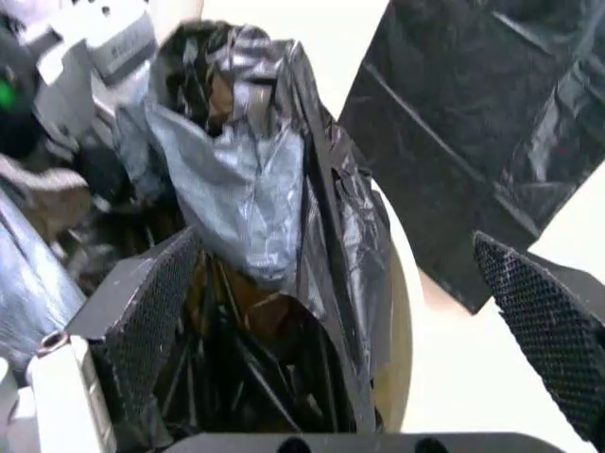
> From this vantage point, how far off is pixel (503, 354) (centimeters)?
I'd estimate 44.4 cm.
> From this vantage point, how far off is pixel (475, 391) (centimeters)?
I'd estimate 47.6 cm.
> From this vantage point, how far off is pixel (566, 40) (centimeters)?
I'd estimate 32.9 cm.
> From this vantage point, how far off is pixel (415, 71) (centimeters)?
I'd estimate 42.3 cm.
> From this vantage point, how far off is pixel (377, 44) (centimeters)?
I'd estimate 44.8 cm.
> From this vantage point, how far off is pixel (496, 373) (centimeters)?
I'd estimate 45.4 cm.
